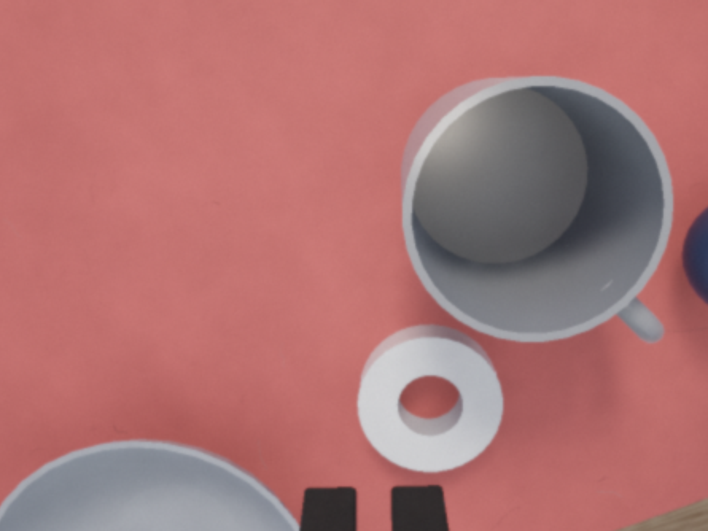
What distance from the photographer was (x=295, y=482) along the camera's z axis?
39.3cm

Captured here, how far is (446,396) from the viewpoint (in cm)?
37.7

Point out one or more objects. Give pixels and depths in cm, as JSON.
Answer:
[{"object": "mug", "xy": [536, 207], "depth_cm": 34.7}]

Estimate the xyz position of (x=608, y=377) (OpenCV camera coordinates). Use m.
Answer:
(0.129, 0.057, 0.370)

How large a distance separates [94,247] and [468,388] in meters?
0.20

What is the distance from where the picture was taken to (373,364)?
355mm

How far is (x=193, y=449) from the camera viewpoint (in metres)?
0.34

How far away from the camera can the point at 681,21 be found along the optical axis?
12.86 inches

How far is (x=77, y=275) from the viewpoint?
37.2 cm

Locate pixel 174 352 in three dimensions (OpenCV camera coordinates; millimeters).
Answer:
(-91, 44, 379)

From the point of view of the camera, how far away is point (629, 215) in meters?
0.28

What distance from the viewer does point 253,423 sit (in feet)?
1.27
